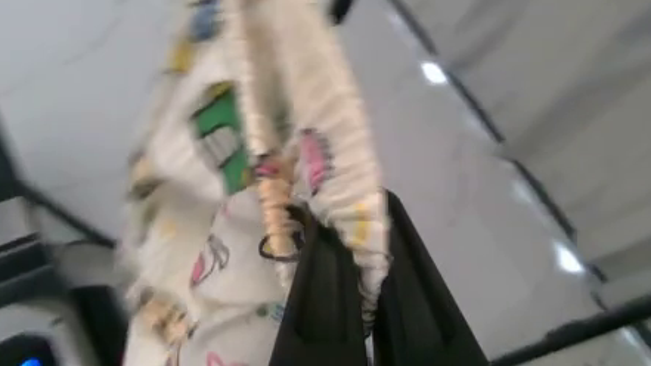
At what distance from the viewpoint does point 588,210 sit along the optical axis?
149.7 cm

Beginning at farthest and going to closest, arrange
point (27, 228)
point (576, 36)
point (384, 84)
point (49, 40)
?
1. point (384, 84)
2. point (576, 36)
3. point (49, 40)
4. point (27, 228)

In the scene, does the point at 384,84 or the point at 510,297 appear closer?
the point at 510,297

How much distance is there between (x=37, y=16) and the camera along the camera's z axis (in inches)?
49.59

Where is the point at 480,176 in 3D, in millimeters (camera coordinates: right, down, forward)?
(501, -20, 1563)

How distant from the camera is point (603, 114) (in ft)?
4.638

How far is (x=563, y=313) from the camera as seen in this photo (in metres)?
1.382

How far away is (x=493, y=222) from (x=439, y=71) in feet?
1.972

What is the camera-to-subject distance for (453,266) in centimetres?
133.3

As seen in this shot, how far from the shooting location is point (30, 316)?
46.9 cm

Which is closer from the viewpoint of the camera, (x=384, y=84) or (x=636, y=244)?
(x=636, y=244)

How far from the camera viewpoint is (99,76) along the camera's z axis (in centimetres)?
123.8

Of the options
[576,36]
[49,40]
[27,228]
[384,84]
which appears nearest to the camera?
[27,228]

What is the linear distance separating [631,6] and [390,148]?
72.8 cm

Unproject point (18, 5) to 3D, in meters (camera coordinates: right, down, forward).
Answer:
(-0.811, -0.469, 1.254)

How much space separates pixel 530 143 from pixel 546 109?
4.85 inches

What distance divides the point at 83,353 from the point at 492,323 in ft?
3.558

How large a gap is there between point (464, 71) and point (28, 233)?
5.016ft

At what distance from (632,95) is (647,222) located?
356 mm

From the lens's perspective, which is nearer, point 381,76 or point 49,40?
point 49,40

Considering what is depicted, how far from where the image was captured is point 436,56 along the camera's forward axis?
176.9 centimetres

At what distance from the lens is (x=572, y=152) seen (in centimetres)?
150.8

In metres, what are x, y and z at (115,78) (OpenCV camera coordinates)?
(-0.553, -0.273, 1.256)
